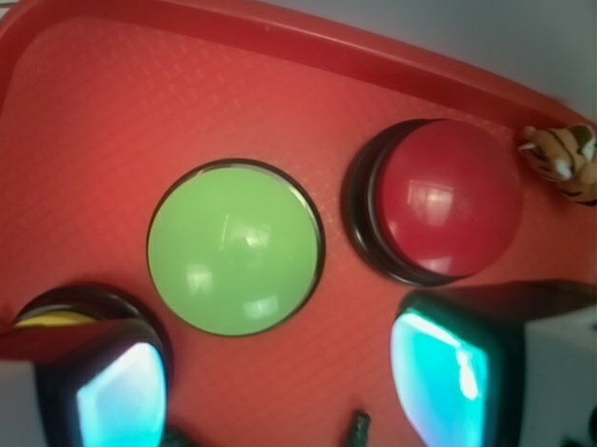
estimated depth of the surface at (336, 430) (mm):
163
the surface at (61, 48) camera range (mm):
145
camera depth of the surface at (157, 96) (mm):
151
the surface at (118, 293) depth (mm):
143
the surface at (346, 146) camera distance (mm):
163
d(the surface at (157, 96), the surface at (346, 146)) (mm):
99
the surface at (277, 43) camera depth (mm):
153
